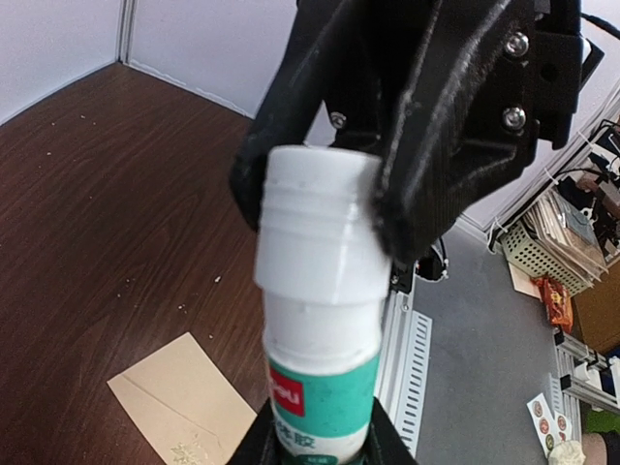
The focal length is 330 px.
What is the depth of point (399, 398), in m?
0.381
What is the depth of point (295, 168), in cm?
4.7
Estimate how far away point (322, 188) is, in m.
0.046
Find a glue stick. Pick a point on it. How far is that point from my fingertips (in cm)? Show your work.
Where the fingertips would meet: at (322, 411), depth: about 9.3 cm
Glue stick: at (322, 276), depth: about 4.7 cm
Ahead = object depth - fingertip depth = 4.7 - 9.3 = -4.6 cm
Right of the fingertips: about -0.1 cm
Down from the fingertips: about -4.8 cm
Distance = sqrt(ahead^2 + right^2 + down^2) = sqrt((-4.6)^2 + (-0.1)^2 + (-4.8)^2) = 6.6 cm
